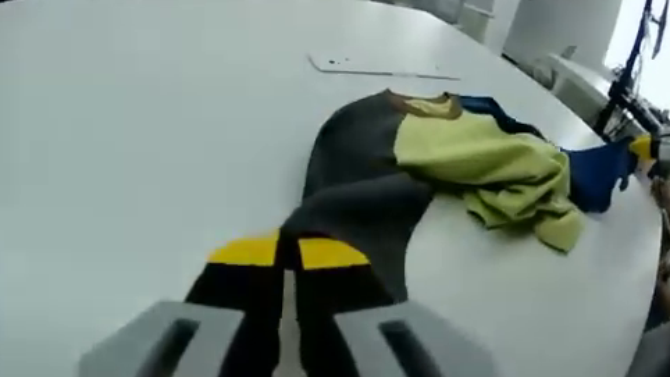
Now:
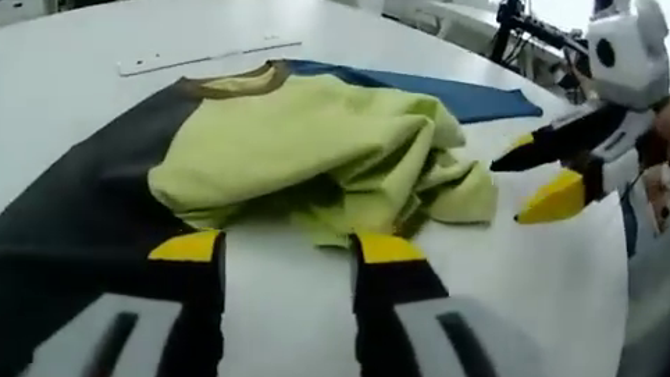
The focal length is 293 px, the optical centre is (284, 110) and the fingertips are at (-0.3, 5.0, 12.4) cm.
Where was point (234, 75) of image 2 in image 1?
[424, 99]
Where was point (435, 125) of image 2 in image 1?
[563, 173]
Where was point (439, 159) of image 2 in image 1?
[553, 196]
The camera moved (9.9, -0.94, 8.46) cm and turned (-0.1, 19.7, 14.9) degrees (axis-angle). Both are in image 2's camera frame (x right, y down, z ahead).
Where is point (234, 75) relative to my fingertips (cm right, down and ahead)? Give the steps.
Same point in image 1: (424, 99)
Lens distortion: too large to triangulate
Depth by eye ≈ 34.4 cm
Right of the camera = (x − centre x) × depth ÷ focal length = (234 − 284) × 34.4 ÷ 293 = -5.9 cm
Down from the camera = (y − centre y) × depth ÷ focal length = (75 − 110) × 34.4 ÷ 293 = -4.1 cm
From the fingertips = (right, down, depth) − fingertips = (-5.9, -4.1, 34.4) − (-0.3, 5.0, 12.4) = (-5.6, -9.1, 22.0) cm
Would the fingertips close on that exact spot? no
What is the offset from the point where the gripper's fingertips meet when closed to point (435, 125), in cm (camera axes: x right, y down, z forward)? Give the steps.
Same point in image 1: (563, 173)
Lens distortion: too large to triangulate
Depth by eye ≈ 17.8 cm
Right of the camera ≈ 10.2 cm
Down from the camera ≈ 1.0 cm
From the fingertips = (right, down, depth) − fingertips = (10.2, 1.0, 17.8) − (-0.3, 5.0, 12.4) = (10.5, -4.0, 5.4) cm
Would the fingertips close on that exact spot? no
